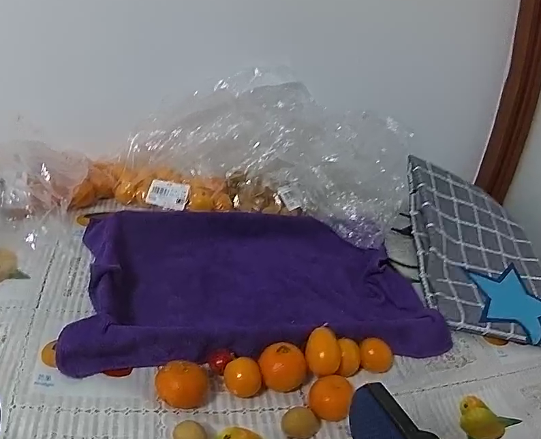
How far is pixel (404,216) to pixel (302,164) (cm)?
Roughly 21.0 cm in a straight line.
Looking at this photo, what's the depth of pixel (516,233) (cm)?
About 63.4 cm from the camera.
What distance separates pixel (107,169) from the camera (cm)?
59.3 cm from the camera.
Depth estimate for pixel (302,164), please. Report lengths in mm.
Somewhere near 601 mm.
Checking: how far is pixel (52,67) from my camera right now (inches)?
Roughly 21.1 in from the viewpoint.
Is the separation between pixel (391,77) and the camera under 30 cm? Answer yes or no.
No.
